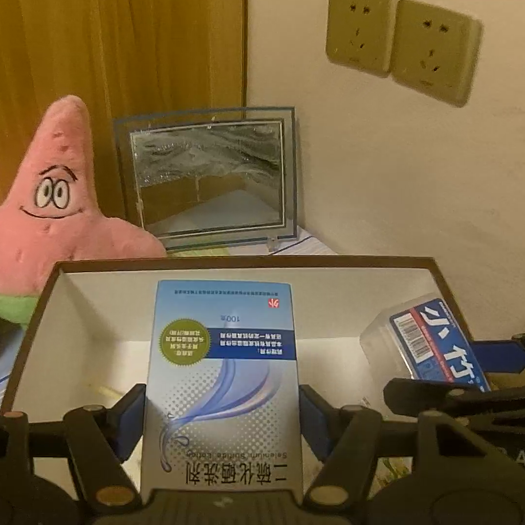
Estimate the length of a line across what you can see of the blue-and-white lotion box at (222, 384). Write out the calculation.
Actual size ≈ 6.0 cm
Endpoints: (147, 386), (298, 383)
Size in the image = √((298 - 147)² + (386 - 383)²) = 151 px
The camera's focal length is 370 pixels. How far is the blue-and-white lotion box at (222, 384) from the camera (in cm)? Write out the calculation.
Distance = focal length × actual size / size in the image = 370 × 6.0 / 151 = 14.7 cm
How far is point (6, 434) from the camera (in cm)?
7.6
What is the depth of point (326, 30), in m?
0.307
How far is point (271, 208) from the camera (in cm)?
45.2
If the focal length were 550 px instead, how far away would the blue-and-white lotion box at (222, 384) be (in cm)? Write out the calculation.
Distance = focal length × actual size / size in the image = 550 × 6.0 / 151 = 21.9 cm
